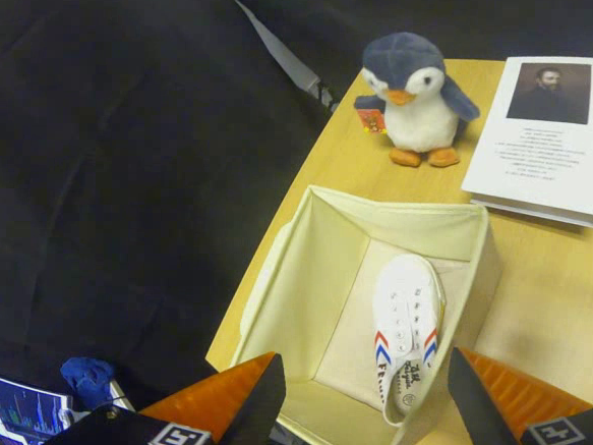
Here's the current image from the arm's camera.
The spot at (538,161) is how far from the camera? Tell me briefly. Roughly 11.6 inches.
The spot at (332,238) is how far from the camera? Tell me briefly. Roughly 15.8 inches.
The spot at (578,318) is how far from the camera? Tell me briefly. Roughly 10.2 inches.
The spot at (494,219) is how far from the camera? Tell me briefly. Roughly 14.9 inches.
